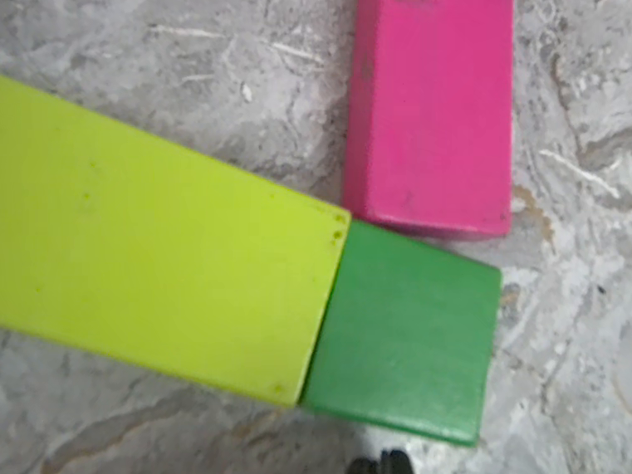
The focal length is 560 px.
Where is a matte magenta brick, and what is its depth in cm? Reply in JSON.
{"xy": [434, 12], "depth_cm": 10.3}
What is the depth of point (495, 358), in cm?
11.1
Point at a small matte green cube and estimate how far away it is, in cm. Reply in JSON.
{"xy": [402, 359], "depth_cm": 8.9}
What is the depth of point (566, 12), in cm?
13.3
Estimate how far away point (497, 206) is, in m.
0.10
